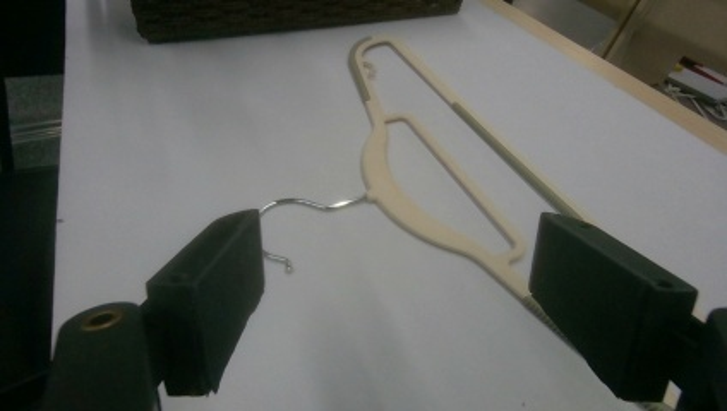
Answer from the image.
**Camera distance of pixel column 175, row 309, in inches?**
Approximately 2.5 inches.

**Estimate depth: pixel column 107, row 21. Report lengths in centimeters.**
Approximately 37.6 centimeters.

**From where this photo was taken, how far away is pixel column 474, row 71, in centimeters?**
Approximately 38.5 centimeters.

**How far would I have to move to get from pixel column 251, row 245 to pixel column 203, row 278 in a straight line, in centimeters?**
Approximately 2.1 centimeters.

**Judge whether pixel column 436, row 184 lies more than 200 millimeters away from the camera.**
Yep.

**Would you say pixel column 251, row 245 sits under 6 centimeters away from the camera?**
Nope.

